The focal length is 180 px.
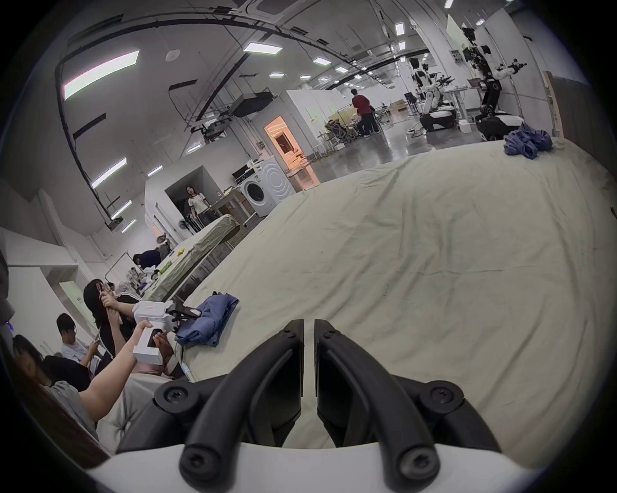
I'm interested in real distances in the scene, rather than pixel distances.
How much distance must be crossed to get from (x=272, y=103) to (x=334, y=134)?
3.047 metres

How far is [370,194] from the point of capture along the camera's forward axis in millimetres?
638

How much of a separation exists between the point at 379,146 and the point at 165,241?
16.230ft

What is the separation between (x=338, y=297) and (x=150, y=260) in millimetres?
3600

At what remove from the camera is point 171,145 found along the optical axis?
16.724ft

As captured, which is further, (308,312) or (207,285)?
(207,285)

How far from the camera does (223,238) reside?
1.639m

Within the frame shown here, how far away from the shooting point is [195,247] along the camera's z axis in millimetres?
1358

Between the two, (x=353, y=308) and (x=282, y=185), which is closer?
(x=353, y=308)

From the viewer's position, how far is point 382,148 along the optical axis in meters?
3.351

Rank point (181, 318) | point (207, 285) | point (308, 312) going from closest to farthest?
point (308, 312) → point (181, 318) → point (207, 285)

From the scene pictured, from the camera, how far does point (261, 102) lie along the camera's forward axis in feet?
18.753

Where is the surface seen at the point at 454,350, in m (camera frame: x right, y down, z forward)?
(0.186, 0.133, 0.159)

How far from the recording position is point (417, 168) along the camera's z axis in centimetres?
61.8

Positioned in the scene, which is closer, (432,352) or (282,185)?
(432,352)

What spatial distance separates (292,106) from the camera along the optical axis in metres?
5.841

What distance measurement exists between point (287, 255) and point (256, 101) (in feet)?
25.341

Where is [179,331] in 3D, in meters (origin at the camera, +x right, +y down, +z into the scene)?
(-0.370, 0.244, 0.406)

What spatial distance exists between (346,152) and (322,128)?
277.3 centimetres

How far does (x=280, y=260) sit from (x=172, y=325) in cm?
40.3

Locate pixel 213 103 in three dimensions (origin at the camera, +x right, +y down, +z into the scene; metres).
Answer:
(-4.082, -6.178, 5.572)

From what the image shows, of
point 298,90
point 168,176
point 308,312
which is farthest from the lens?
point 298,90

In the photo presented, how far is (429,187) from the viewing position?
0.470m
